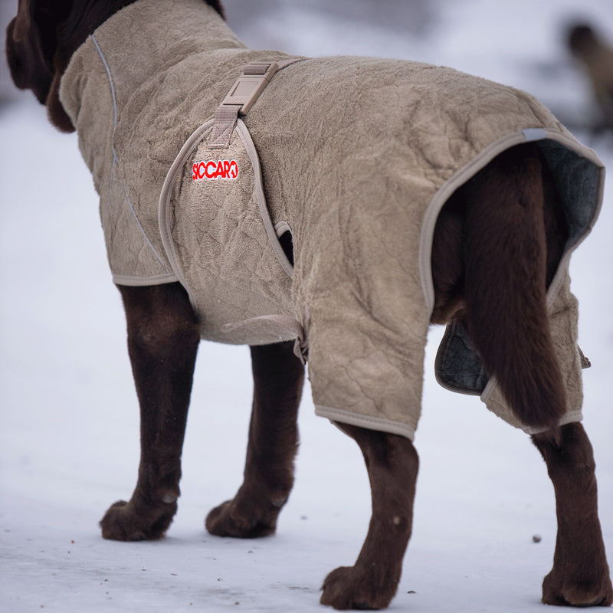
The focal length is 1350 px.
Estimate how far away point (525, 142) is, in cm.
141.0
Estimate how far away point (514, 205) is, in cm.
139.5
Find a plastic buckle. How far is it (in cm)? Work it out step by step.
Pixel: (250, 85)
Opposite edges: (232, 105), (270, 62)
Span in the image = sqrt((270 - 232)**2 + (105 - 62)**2) = 57 px
Real span ~ 6.8 cm
Distance = focal length * real span / span in the image = 1350 * 6.8 / 57 = 161.1 cm
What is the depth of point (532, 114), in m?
1.404
